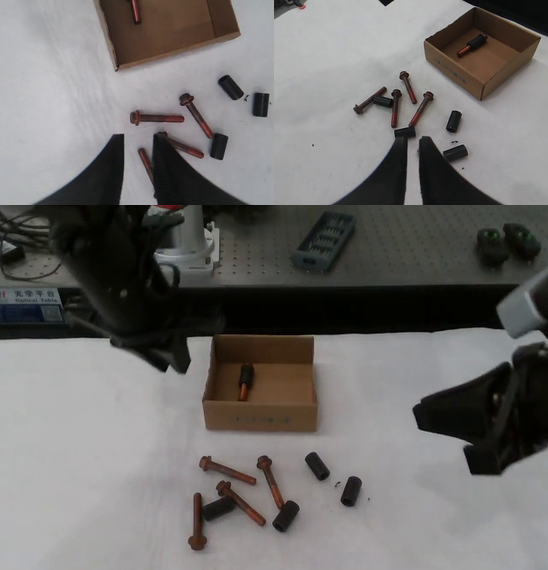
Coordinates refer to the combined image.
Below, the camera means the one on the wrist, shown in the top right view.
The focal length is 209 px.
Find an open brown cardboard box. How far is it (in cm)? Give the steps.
Position in the image: (453, 70)
Endpoints: (451, 23), (514, 73)
Apparent span = sqrt((514 - 451)**2 + (73 - 23)**2) = 80 px
Actual span ~ 15.9 cm
Distance = focal length * actual span / apparent span = 209 * 15.9 / 80 = 41.5 cm
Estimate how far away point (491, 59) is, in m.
0.42
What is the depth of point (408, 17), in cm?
53.5
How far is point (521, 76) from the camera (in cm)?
39.1
